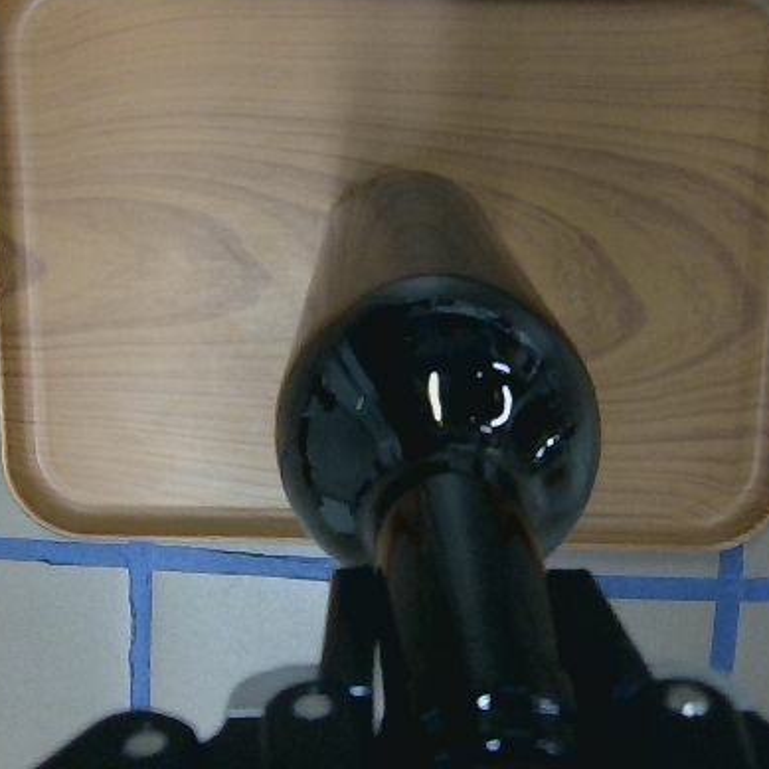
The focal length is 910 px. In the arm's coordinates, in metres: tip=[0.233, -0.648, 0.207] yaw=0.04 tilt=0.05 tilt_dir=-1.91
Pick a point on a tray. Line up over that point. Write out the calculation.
Tray: pixel (186, 111)
Spot straight below the gripper: (433, 363)
Error right in the image ~ -0.093 m
Error up in the image ~ 0.100 m
Image right, in the arm's axes = (cos(yaw), sin(yaw)) = (cos(0.04), sin(0.04)) = (0.999, 0.040)
Image up, in the arm's axes = (-sin(yaw), cos(yaw)) = (-0.040, 0.999)
Move = error right * image right + error up * image up = -0.093 * (0.999, 0.040) + 0.100 * (-0.040, 0.999) = (-0.097, 0.096) m
Goal = tip + move = (0.233, -0.648) + (-0.097, 0.096) = (0.136, -0.552) m
Distance to move = sqrt((-0.097)**2 + 0.096**2) = 0.136 m
Lined up before moving (within 0.02 m)? 0.136 >= 0.02, so no
